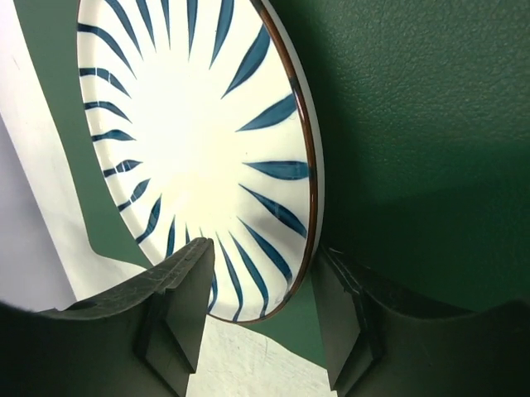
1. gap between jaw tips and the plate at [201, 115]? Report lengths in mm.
69mm.
